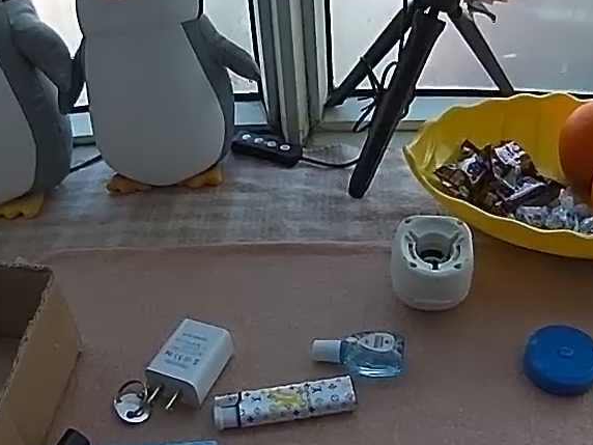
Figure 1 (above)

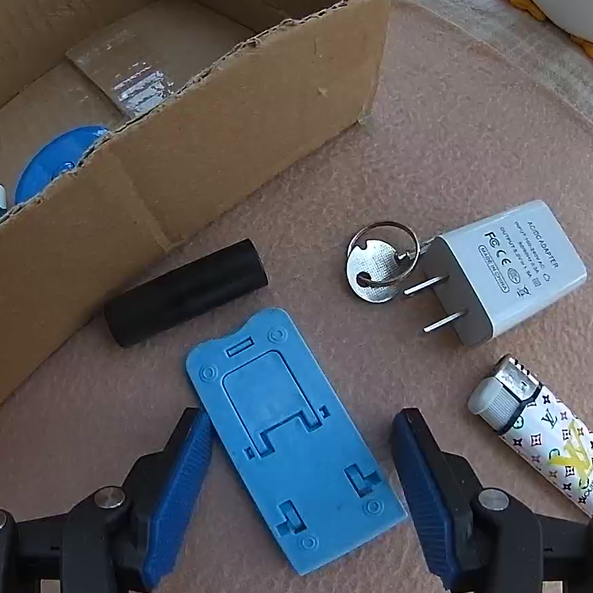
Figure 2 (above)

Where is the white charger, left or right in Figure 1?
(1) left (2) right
1

